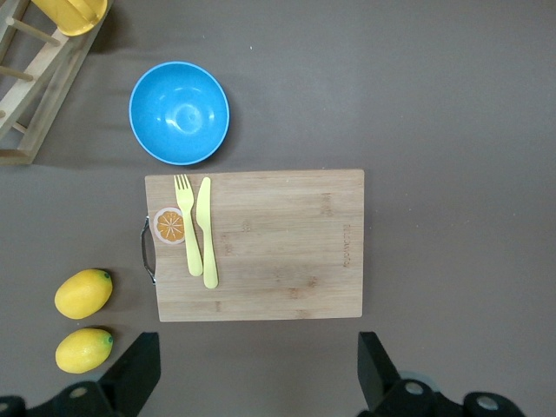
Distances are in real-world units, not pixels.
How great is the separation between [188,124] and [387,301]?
417 mm

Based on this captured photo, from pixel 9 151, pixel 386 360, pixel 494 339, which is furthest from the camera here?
pixel 494 339

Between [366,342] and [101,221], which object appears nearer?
[366,342]

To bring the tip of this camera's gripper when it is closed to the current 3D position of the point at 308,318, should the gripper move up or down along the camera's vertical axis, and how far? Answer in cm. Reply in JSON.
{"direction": "down", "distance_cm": 10.9}

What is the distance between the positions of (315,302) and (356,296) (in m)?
0.066

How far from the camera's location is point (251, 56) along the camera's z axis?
1.598 feet

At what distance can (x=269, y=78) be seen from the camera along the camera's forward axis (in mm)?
493

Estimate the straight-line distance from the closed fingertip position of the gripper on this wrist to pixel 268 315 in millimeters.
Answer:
393

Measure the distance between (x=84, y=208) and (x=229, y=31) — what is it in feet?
1.148

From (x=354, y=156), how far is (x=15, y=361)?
66.3 cm

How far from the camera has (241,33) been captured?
0.482m

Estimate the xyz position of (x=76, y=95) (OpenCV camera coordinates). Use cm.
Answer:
(-30.6, -17.5, 49.8)

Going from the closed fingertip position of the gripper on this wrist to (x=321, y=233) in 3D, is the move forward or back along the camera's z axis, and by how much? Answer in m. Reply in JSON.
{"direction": "forward", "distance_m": 0.354}

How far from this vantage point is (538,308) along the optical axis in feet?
1.809

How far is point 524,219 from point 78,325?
0.746 m

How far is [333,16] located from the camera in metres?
0.478

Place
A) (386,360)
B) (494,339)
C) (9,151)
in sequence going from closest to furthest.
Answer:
(386,360)
(9,151)
(494,339)

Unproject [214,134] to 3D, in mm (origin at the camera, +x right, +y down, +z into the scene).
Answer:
(-95, -112, 482)

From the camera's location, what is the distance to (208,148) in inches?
18.79

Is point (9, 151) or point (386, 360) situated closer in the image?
point (386, 360)

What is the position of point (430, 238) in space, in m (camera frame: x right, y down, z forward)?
(0.237, 0.042, 0.532)

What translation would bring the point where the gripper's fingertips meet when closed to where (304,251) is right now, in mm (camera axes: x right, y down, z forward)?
(47, -1, 359)

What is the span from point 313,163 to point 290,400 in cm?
40.9

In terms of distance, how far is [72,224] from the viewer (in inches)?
20.93

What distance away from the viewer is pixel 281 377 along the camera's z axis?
574 millimetres

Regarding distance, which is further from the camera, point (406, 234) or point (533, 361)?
point (533, 361)

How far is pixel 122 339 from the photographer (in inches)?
22.23
